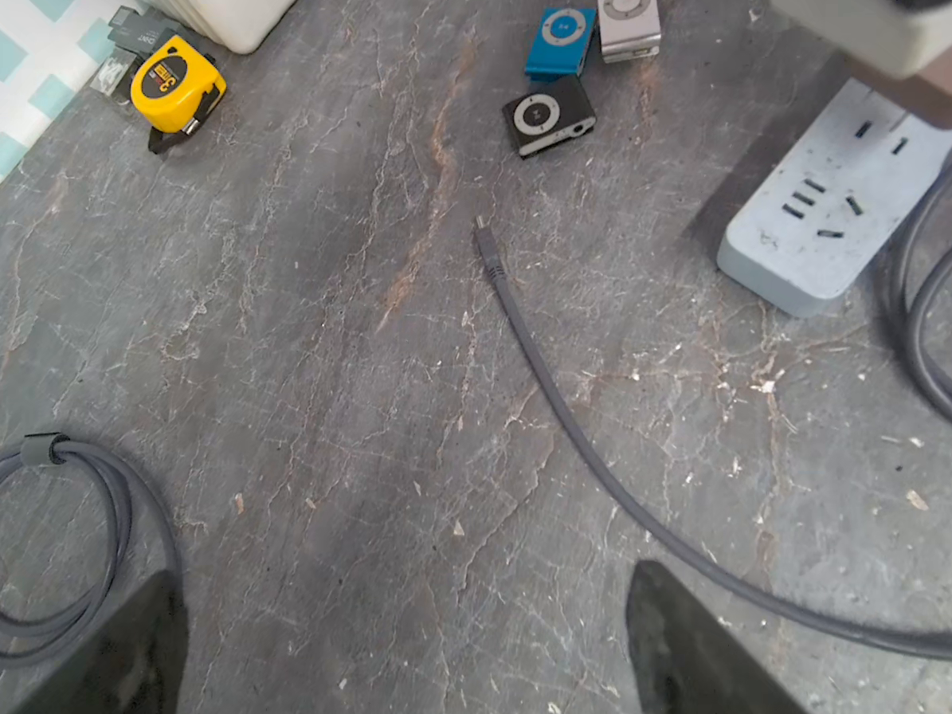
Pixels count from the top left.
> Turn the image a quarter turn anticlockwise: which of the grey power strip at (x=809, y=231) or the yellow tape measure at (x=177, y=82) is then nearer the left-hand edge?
the yellow tape measure
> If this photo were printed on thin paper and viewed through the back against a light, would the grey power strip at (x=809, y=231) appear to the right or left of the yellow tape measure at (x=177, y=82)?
left
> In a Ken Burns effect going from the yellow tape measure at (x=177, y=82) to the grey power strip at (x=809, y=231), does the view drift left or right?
right
